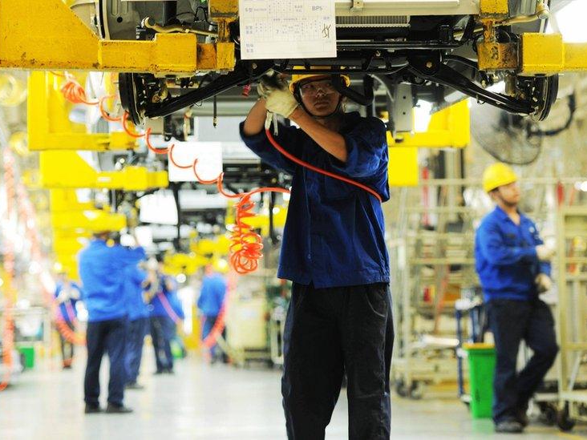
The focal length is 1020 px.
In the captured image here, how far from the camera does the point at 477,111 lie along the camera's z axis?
6.02m

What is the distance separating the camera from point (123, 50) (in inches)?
124

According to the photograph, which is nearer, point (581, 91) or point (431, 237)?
point (431, 237)

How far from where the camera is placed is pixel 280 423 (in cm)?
712

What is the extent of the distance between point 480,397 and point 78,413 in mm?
3363

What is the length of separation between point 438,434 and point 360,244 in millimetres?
3023

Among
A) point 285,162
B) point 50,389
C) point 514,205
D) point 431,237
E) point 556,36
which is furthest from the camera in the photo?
point 50,389

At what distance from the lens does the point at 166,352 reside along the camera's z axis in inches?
581

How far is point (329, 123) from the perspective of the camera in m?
3.68

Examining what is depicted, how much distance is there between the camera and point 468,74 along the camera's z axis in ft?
13.5

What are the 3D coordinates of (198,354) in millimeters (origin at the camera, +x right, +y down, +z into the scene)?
(-2237, 3172, 24130)

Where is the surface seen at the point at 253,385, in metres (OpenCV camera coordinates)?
(-0.46, 1.89, 11.69)

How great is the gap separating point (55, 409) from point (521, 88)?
6.47 m

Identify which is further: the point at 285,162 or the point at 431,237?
the point at 431,237

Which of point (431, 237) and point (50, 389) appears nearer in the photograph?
point (431, 237)

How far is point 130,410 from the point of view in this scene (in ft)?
27.7

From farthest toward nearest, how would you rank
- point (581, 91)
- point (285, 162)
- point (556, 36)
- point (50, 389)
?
point (581, 91)
point (50, 389)
point (285, 162)
point (556, 36)

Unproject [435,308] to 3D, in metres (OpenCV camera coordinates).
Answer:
(1.40, 0.88, 10.07)

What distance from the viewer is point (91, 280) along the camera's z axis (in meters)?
8.78

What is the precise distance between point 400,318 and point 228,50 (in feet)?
23.6

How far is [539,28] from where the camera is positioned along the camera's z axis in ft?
11.9

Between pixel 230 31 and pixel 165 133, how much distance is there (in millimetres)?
1263

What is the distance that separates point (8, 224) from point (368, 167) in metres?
12.4
